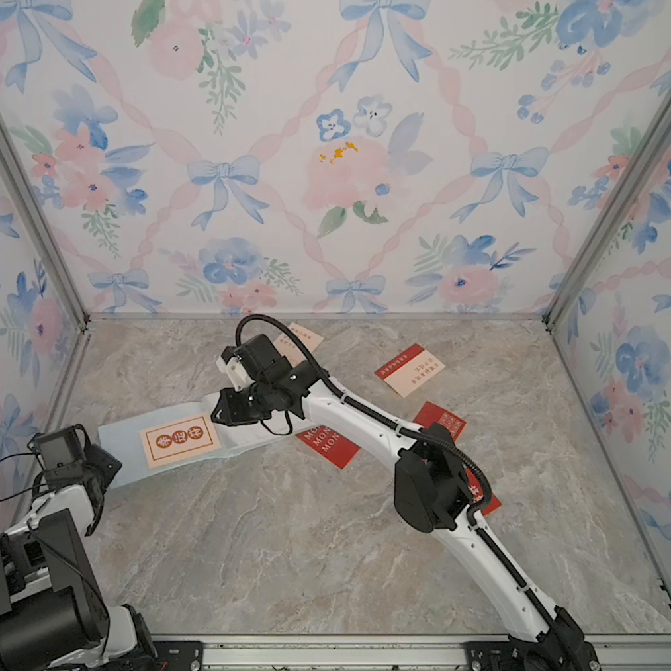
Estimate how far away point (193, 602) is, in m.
0.82
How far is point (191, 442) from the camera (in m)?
0.98
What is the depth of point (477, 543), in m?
0.66
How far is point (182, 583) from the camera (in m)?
0.84
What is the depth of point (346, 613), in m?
0.81
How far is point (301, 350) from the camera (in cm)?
75.4
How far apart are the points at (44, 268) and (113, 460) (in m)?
0.52
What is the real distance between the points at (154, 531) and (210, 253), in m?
0.60
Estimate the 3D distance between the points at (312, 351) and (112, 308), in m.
0.53
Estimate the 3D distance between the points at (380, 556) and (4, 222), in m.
0.94
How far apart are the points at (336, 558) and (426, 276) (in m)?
0.68
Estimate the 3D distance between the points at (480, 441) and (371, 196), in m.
0.55
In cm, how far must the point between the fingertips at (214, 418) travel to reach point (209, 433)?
4.6
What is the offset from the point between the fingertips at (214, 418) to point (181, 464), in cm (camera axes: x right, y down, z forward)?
-6.2, 8.8, -1.3
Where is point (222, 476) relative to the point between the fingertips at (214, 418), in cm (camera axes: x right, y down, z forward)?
1.5, 11.4, 0.2
